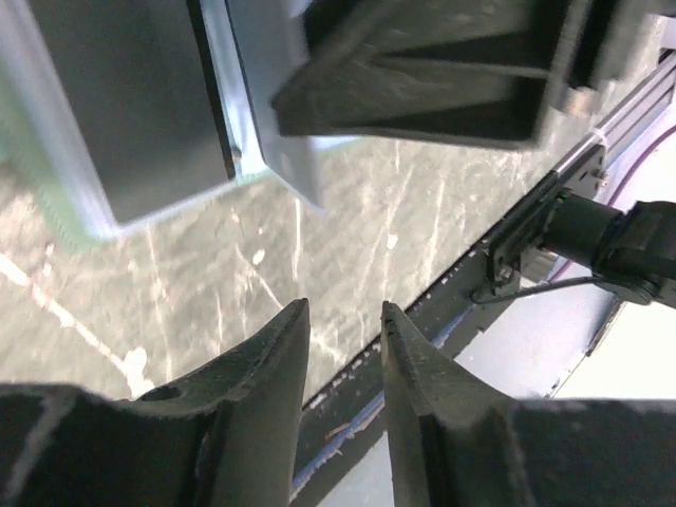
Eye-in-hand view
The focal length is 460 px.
measured depth of the spot at pixel (503, 406) (cm): 3.6
depth of the spot at pixel (579, 202) (cm): 43.3
the spot at pixel (436, 316) farther than the spot at pixel (217, 258) by (cm): 17.1
farther from camera (the spot at pixel (305, 43) vs the spot at pixel (284, 246)): spot at pixel (284, 246)
the spot at pixel (374, 124) depth estimate (cm): 14.0
the spot at pixel (579, 202) to the spot at pixel (374, 124) straight line (cm): 36.9
